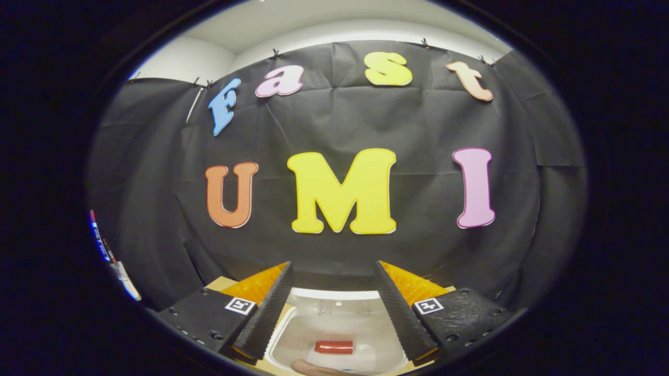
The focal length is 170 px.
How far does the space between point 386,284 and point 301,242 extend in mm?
483

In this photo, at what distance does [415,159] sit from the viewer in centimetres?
47.7

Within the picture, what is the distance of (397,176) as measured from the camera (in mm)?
490

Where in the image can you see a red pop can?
(334, 347)

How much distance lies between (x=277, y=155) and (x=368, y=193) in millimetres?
353

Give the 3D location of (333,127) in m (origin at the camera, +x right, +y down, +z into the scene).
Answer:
(-0.010, -0.252, 0.521)

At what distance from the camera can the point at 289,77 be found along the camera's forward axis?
0.54 metres

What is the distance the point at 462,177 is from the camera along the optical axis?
0.43 m

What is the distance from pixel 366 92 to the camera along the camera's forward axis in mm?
495

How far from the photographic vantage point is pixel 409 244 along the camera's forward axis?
0.48 m

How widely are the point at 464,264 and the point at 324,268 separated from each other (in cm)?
54.9

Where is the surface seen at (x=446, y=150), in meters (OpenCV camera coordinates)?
(0.361, -0.161, 0.448)

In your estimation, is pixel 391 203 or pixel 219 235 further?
pixel 219 235

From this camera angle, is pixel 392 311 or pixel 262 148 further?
pixel 262 148

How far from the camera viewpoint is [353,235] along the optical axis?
1.715 feet

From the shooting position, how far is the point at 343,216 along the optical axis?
0.52 meters

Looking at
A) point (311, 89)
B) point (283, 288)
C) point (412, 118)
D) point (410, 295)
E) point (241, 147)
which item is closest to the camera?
point (410, 295)

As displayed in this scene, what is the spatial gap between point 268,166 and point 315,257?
40.7 cm
